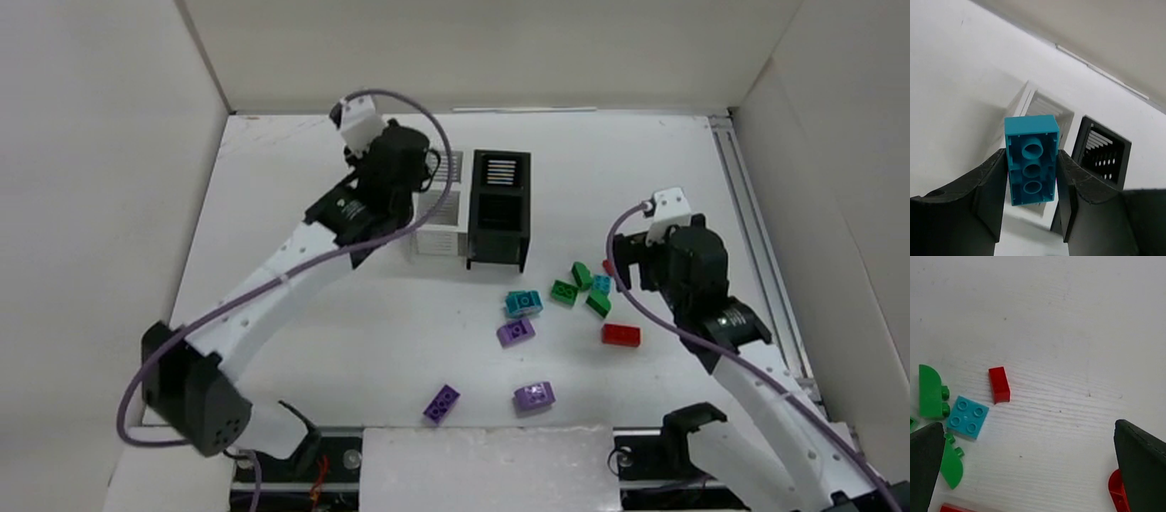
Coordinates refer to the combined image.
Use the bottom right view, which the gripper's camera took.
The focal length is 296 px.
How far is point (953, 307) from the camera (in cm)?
31.3
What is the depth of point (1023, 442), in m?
0.299
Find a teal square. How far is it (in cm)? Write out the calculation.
Pixel: (967, 416)
Opposite edges: (959, 433), (973, 401)
Span in the image = sqrt((973 - 959)^2 + (433 - 401)^2) = 35 px
Physical span ≈ 3.2 cm
Depth = focal length * physical span / span in the image = 296 * 3.2 / 35 = 27.1 cm
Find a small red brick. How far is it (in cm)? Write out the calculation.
Pixel: (998, 384)
Opposite edges: (996, 367), (1002, 401)
Span in the image = sqrt((1002 - 996)^2 + (401 - 367)^2) = 35 px
Physical span ≈ 3.5 cm
Depth = focal length * physical span / span in the image = 296 * 3.5 / 35 = 29.6 cm
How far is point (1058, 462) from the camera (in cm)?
30.2
